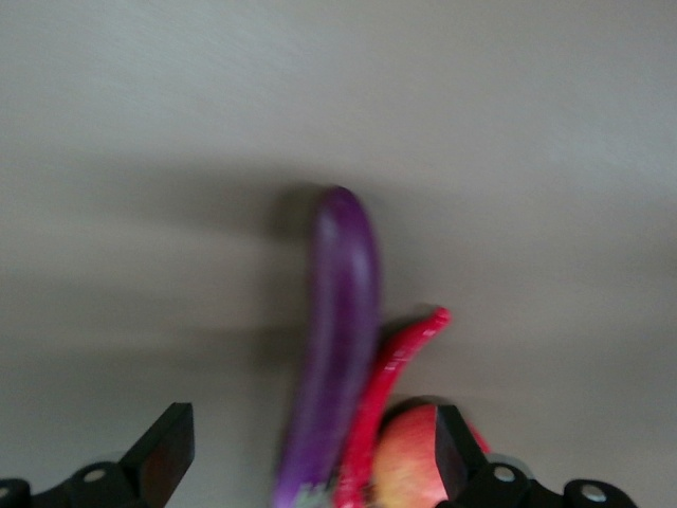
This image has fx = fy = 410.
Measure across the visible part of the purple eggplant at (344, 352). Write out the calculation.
Actual span ≈ 3.8 cm
Endpoints: (306, 347), (373, 357)
Span in the image = √((373 − 306)² + (357 − 347)²) = 68 px
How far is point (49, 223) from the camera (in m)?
0.202
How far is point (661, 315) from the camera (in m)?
0.320
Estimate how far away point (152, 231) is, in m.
0.215
